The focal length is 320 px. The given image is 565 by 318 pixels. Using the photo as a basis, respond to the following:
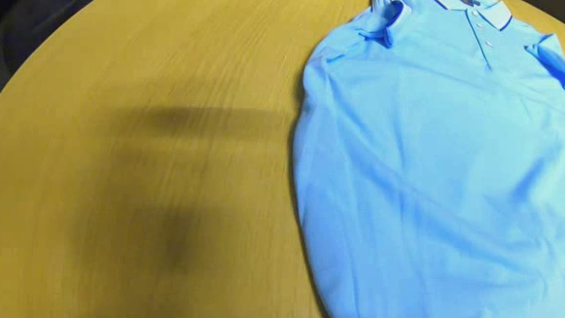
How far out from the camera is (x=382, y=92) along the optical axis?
0.212 m

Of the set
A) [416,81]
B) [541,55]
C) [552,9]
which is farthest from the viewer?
[552,9]

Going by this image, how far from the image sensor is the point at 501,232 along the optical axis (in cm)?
15.8

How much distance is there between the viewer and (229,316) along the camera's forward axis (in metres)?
0.138

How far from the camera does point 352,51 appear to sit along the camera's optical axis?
235mm

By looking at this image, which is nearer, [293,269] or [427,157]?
[293,269]

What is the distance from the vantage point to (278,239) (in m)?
0.159

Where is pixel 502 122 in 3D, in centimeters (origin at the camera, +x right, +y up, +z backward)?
(17.6, 4.3, -21.4)

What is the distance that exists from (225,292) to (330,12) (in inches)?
11.15

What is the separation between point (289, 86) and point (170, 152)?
93mm

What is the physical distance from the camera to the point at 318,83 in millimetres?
205

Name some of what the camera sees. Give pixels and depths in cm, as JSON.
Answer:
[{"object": "wooden table", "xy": [154, 180], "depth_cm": 17.7}, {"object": "blue shirt", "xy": [456, 209], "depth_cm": 16.7}]

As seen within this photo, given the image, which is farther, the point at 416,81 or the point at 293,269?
the point at 416,81

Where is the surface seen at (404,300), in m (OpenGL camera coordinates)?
(0.059, -0.083, -0.138)

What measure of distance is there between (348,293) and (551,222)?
167 millimetres

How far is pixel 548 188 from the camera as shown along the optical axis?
0.179 meters

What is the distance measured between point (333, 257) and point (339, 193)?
4.0cm

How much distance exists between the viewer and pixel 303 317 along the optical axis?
139 millimetres
